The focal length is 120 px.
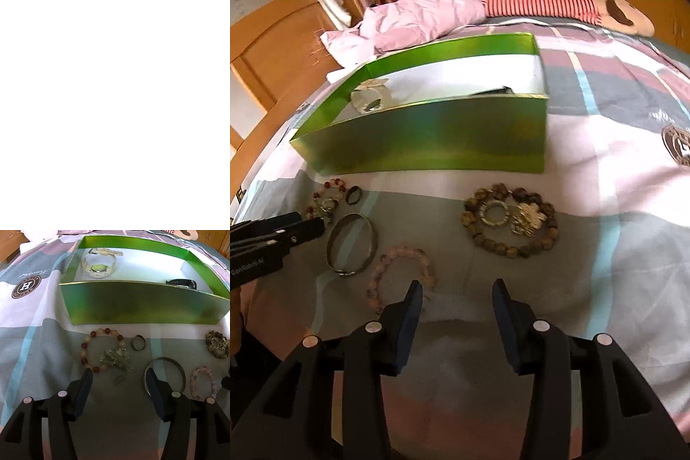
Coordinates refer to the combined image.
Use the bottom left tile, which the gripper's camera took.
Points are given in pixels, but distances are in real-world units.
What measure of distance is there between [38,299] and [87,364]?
0.158 metres

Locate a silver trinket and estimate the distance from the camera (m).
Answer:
[116, 358], 0.142 m

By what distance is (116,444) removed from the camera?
0.103m

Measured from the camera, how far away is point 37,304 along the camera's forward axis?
18.0 cm

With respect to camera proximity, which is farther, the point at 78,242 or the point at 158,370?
the point at 78,242

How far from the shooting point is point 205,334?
17.4 centimetres

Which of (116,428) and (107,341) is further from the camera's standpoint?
(107,341)

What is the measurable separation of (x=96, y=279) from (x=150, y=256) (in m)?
0.159

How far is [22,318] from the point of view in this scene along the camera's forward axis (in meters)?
0.165

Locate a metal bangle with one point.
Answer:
[164,371]

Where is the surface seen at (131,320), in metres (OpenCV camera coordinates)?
(0.022, -0.033, 0.164)

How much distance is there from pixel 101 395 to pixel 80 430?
0.159ft

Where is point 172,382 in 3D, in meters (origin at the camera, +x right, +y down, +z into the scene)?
(0.071, 0.048, 0.138)

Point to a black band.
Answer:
(183,283)

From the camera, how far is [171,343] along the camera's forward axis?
16.3 centimetres

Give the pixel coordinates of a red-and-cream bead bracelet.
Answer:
[88,350]

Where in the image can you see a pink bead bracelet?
(202,382)

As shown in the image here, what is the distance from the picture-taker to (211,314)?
6.15 inches

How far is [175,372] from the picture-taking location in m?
0.144

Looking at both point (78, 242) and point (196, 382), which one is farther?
point (78, 242)

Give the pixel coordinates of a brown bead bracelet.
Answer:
(218,345)

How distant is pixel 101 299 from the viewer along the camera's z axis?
125mm

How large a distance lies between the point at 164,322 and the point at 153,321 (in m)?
0.018
